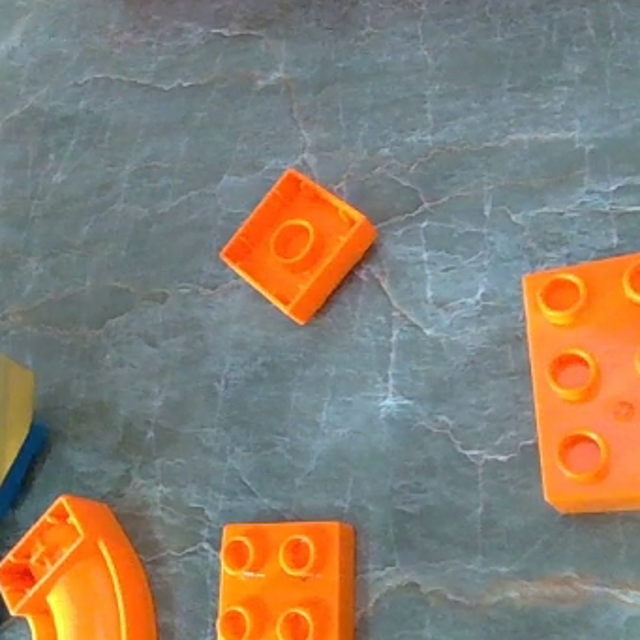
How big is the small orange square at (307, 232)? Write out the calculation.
True span ≈ 3.2 cm
Edges: (259, 292), (336, 198)
Apparent span = √((336 − 259)² + (292 − 198)²) = 122 px
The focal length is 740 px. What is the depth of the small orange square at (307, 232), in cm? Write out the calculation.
Depth = focal length × true span / apparent span = 740 × 3.2 / 122 = 19.4 cm
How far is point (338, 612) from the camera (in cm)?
16.2
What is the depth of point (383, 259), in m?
0.195
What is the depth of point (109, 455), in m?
0.222
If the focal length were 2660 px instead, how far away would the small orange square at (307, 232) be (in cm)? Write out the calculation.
Depth = focal length × true span / apparent span = 2660 × 3.2 / 122 = 69.8 cm
